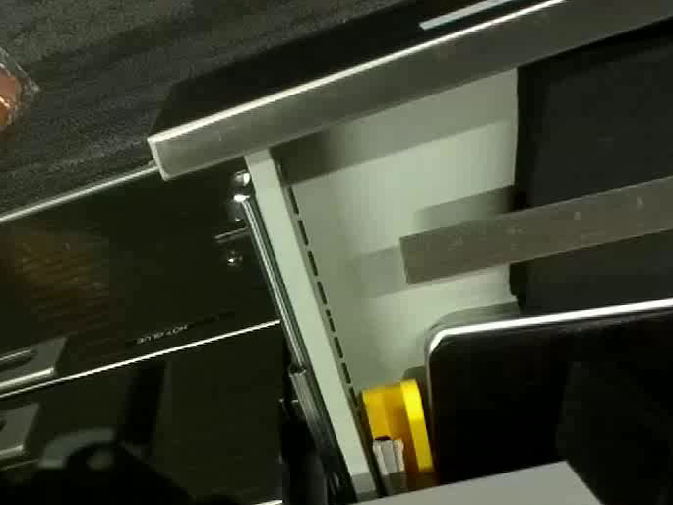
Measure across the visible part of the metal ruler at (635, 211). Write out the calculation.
True span ≈ 2.4 cm
Opposite edges: (630, 185), (641, 235)
Span in pixels = √((641 − 630)² + (235 − 185)²) = 51 px
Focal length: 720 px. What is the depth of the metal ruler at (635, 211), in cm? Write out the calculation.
Depth = focal length × true span ÷ span in pixels = 720 × 2.4 ÷ 51 = 33.9 cm
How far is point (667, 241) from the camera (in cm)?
33.5
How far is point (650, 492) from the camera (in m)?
0.129
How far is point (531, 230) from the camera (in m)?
0.326
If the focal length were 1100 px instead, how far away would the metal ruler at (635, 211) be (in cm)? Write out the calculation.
Depth = focal length × true span ÷ span in pixels = 1100 × 2.4 ÷ 51 = 51.8 cm
